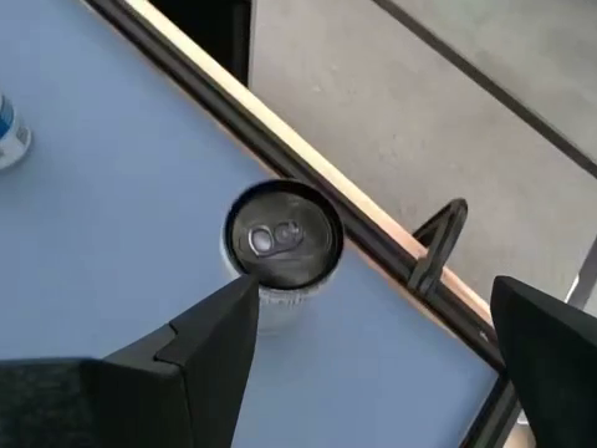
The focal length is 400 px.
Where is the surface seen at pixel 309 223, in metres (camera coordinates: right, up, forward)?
(0.005, 0.000, 0.184)

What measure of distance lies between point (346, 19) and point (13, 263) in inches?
64.45

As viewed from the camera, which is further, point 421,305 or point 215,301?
point 421,305

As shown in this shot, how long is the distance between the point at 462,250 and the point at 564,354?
52.53 inches

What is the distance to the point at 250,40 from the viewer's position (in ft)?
3.022

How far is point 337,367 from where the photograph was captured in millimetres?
309

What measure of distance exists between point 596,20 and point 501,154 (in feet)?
3.853

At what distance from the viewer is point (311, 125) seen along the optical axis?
4.644ft

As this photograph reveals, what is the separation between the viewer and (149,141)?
35.8 centimetres

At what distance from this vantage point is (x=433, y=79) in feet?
5.179

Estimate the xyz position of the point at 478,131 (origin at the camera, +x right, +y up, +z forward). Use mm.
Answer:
(709, 366, 1510)

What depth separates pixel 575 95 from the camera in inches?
65.77

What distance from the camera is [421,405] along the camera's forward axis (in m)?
0.305

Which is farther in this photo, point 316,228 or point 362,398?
point 362,398

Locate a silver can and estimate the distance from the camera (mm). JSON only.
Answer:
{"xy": [282, 243], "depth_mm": 179}

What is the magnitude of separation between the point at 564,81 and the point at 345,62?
1035mm

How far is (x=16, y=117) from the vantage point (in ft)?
1.042

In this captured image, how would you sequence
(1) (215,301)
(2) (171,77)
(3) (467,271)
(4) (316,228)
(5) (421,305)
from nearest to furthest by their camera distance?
(1) (215,301) → (4) (316,228) → (5) (421,305) → (2) (171,77) → (3) (467,271)
